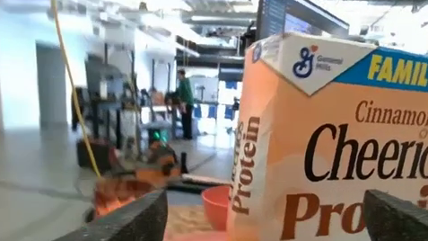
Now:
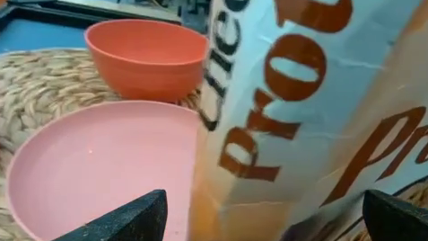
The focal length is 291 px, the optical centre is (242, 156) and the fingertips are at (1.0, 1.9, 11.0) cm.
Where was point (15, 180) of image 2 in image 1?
out of view
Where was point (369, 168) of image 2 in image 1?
[301, 223]
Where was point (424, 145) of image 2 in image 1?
[340, 218]
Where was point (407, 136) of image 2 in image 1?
[317, 208]
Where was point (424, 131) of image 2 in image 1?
[330, 209]
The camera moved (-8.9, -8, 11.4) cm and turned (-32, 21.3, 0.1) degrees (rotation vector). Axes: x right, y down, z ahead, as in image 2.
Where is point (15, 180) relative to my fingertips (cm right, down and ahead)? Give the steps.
In image 1: out of view, so can't triangulate
Depth by eye ≈ 22.4 cm
Right of the camera ≈ -17.7 cm
Down from the camera ≈ 1.8 cm
From the fingertips = (right, down, depth) − fingertips = (-17.7, 1.8, 22.4) − (1.0, 1.9, 11.0) = (-18.7, -0.1, 11.4) cm
Between the fingers? no
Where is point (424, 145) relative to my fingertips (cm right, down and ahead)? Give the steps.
In image 1: (340, 218)
Lens distortion: small
Without the rotation = (340, 218) rotated by (32, -21.3, -0.1) degrees = (227, 49)
Parallax in x = 227 − 424 = -197 px
Pixels from centre = 227 − 242 = -15 px
Depth = (focal length × move right − pixels from centre × move ahead) / parallax = (291 × (-8.9) − (-15) × 11.4) / (-197) = (-2589.9 − (-171)) / (-197) = -2418.9 / (-197) = 12.3 cm
Right of the camera = (x − centre x) × depth / focal length = (424 − 242) × 12.3 / 291 = 7.7 cm
Down from the camera = (y − centre y) × depth / focal length = (145 − 156) × 12.3 / 291 = -0.5 cm
From the fingertips = (right, down, depth) − fingertips = (7.7, -0.5, 12.3) − (1.0, 1.9, 11.0) = (6.7, -2.4, 1.3) cm
Between the fingers? no
